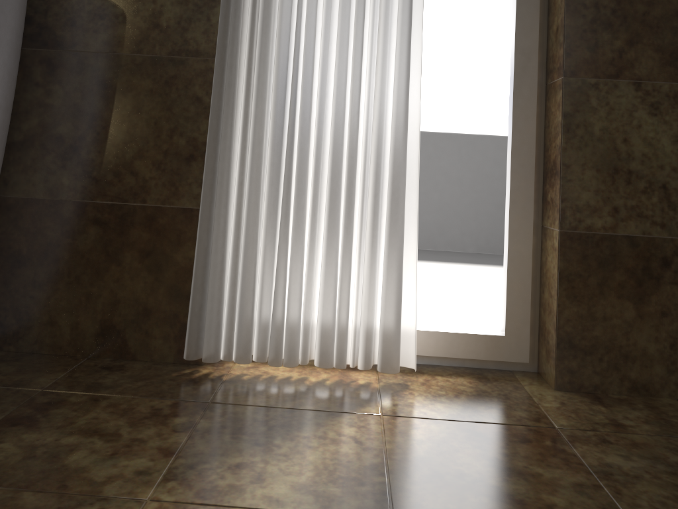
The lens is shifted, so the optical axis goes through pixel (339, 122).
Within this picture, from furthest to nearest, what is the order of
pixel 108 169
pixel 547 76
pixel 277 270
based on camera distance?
1. pixel 547 76
2. pixel 108 169
3. pixel 277 270

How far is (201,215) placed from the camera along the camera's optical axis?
50.8 inches

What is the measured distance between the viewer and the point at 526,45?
1.46 meters

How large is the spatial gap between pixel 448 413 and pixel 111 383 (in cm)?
69

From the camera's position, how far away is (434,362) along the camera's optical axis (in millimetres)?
1417

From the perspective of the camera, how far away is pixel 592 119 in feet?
4.38

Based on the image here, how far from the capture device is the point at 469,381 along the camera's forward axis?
1.31m

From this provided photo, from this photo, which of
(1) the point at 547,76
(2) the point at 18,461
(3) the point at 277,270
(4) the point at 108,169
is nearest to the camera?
(2) the point at 18,461

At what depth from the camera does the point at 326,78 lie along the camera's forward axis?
1334mm

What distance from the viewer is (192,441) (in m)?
0.95

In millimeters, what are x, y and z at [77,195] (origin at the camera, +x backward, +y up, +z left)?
(-1356, -173, 620)

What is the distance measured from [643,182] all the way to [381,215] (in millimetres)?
608

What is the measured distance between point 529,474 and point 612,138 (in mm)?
750

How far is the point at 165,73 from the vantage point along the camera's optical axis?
4.51 ft

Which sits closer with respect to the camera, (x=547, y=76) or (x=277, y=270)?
(x=277, y=270)

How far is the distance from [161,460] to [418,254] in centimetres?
282

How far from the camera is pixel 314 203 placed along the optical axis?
1.30 m

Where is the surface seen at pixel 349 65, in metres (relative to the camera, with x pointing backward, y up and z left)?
(-1.36, 0.14, -0.03)

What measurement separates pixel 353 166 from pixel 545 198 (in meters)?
0.50

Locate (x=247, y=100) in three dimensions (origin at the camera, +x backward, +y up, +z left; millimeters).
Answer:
(-1323, 52, 212)

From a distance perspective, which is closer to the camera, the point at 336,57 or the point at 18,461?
the point at 18,461

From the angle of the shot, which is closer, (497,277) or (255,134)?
(255,134)

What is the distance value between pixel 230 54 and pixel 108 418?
0.76 meters
